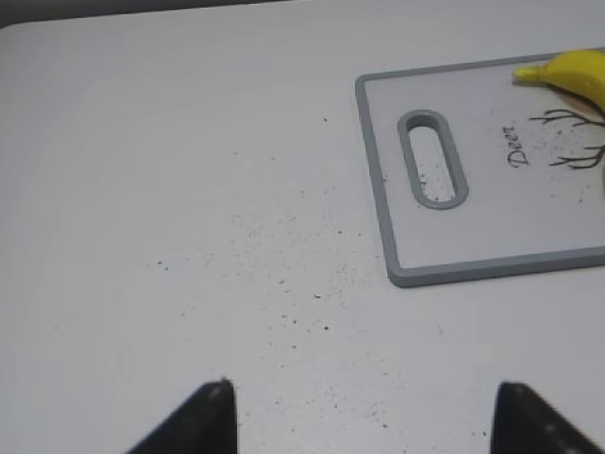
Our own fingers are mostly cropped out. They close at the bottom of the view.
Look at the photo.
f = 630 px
**Question:** Align with the cutting board at x=515, y=263: left or right?
**Answer:** Right

**Question:** What's the remaining forward stroke to the cutting board at x=515, y=263?
**Answer:** About 28.4 cm

